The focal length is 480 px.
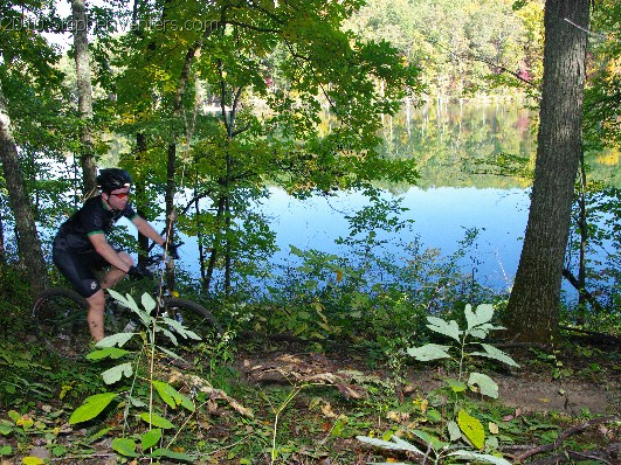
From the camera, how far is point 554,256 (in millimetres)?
6171

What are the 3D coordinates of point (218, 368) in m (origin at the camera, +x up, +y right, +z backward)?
(-1.28, -0.87, -4.59)

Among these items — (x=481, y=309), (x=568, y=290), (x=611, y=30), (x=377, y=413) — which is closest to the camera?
(x=481, y=309)

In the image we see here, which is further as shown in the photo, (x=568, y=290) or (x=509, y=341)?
(x=568, y=290)

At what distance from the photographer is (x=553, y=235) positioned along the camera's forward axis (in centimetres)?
612

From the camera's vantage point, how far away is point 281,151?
433 inches

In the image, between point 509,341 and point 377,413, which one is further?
point 509,341

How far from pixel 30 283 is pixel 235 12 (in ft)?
17.2

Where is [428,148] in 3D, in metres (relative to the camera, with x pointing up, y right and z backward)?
(6.87, 9.71, -39.62)

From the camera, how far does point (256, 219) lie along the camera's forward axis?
11740 millimetres

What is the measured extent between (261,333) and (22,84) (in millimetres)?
8673

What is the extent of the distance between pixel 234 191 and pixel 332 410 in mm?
8421

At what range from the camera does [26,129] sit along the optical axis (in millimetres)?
6311

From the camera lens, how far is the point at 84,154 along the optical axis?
7.89 m

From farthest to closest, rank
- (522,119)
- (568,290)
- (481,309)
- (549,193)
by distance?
(522,119), (568,290), (549,193), (481,309)

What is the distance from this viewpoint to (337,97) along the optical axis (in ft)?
29.3

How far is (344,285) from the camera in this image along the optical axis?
8919mm

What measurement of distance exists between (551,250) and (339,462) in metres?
4.45

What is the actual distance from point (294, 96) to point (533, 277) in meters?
7.27

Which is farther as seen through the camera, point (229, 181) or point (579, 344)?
point (229, 181)

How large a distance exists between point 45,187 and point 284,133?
17.2ft

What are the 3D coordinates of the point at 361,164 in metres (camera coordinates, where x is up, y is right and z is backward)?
(1.40, 1.05, -9.89)

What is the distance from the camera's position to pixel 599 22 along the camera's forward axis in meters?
10.9
